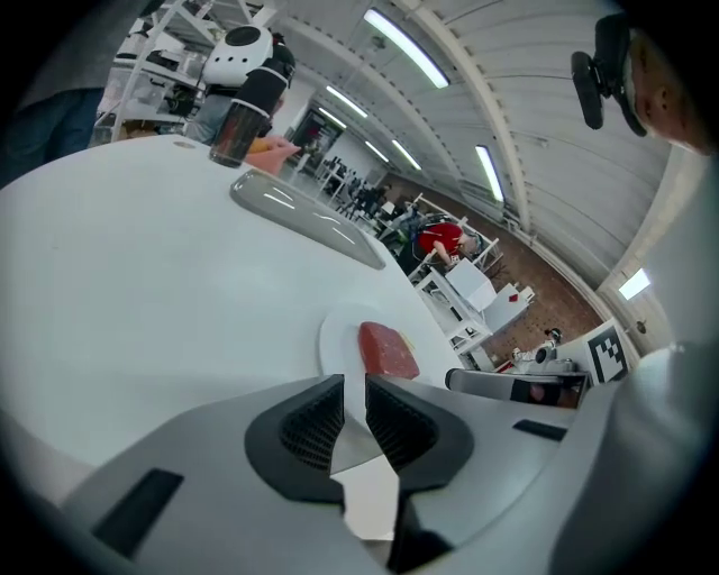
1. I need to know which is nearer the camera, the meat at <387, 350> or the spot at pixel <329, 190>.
the meat at <387, 350>
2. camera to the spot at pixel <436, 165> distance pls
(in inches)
152.7 in
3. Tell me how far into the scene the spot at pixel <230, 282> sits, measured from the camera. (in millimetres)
127 mm
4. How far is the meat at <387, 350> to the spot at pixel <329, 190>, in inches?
241.5 in
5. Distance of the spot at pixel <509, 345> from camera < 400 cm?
yes
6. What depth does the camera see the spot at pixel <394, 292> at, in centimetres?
36.9 cm
